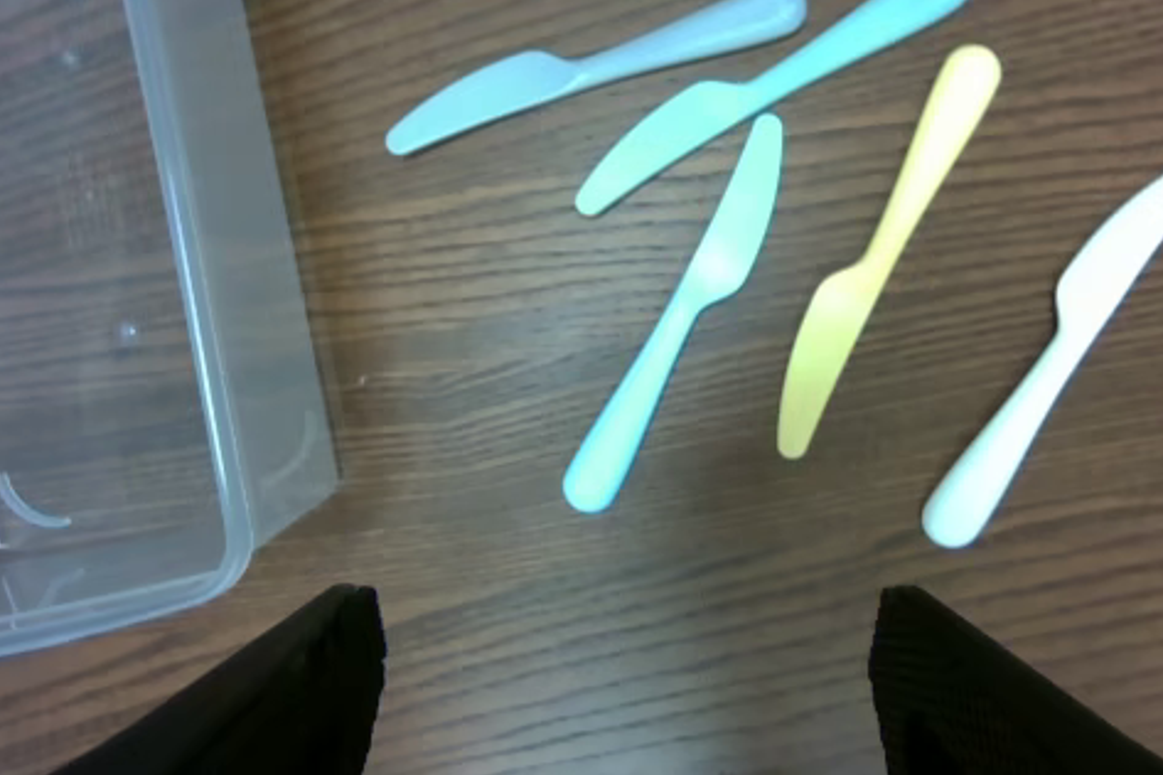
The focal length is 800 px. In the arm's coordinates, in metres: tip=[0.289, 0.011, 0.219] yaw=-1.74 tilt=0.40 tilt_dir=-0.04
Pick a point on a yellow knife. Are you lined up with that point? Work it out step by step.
Yellow knife: pixel (972, 70)
Spot straight below the gripper: (644, 408)
Gap right in the picture ≈ 0.124 m
Gap up in the picture ≈ 0.133 m
Picture right, in the arm's axes = (cos(yaw), sin(yaw)) = (cos(-1.74), sin(-1.74)) = (-0.168, -0.986)
Picture up, in the arm's axes = (-sin(yaw), cos(yaw)) = (0.986, -0.168)
Move = gap right × picture right + gap up × picture up = 0.124 × (-0.168, -0.986) + 0.133 × (0.986, -0.168) = (0.110, -0.145) m
New position = tip + move = (0.289, 0.011) + (0.110, -0.145) = (0.399, -0.134) m
Distance to move = √(0.110² + (-0.145)²) = 0.182 m
Lined up (within 0.02 m)? 0.182 ≥ 0.02, so no
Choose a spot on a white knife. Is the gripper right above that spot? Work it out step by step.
White knife: pixel (1102, 271)
Spot straight below the gripper: (644, 408)
Gap right in the picture ≈ 0.174 m
Gap up in the picture ≈ 0.055 m
Picture right, in the arm's axes = (cos(yaw), sin(yaw)) = (cos(-1.74), sin(-1.74)) = (-0.168, -0.986)
Picture up, in the arm's axes = (-sin(yaw), cos(yaw)) = (0.986, -0.168)
Move = gap right × picture right + gap up × picture up = 0.174 × (-0.168, -0.986) + 0.055 × (0.986, -0.168) = (0.025, -0.181) m
New position = tip + move = (0.289, 0.011) + (0.025, -0.181) = (0.314, -0.170) m
Distance to move = √(0.025² + (-0.181)²) = 0.183 m
Lined up (within 0.02 m)? 0.183 ≥ 0.02, so no
